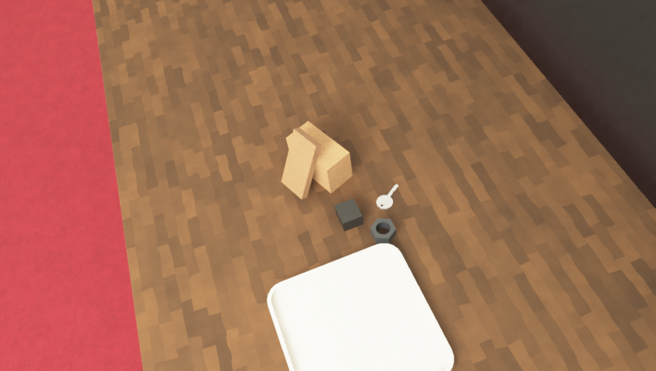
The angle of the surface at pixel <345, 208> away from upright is 90°.
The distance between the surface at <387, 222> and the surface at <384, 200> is 2 inches.
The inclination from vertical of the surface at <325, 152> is 90°.
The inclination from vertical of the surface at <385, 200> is 89°.
